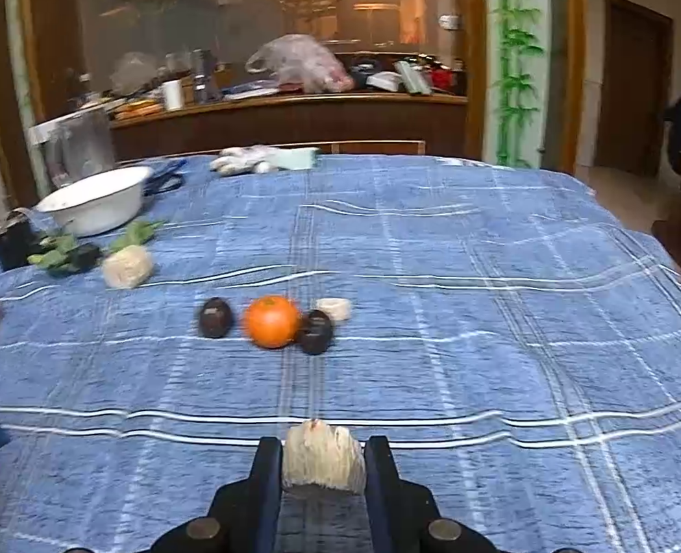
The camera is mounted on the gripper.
Work out how far the small black box at (14, 242) is from the white bowl at (96, 201). I need it in inches. Leave out the unit. Answer: 4.4
How much distance lies between the spot at pixel (577, 200) and the beige round fruit at (128, 266), point to point (inches)? Leave out the unit. Answer: 20.3
If I'm looking through this camera, how far away is the small black box at (14, 242) (inches)? Leave out the unit. Answer: 14.9
Determine the distance from the spot at pixel (426, 405) to the spot at pixel (61, 550). I need it in inches. Leave out the unit. Answer: 7.8
closer one? the white bowl at (96, 201) / the beige round fruit at (128, 266) Answer: beige round fruit
Estimate how far from the lens the spot at pixel (484, 244) is. I need it in inches. Leave out the unit. Answer: 15.1
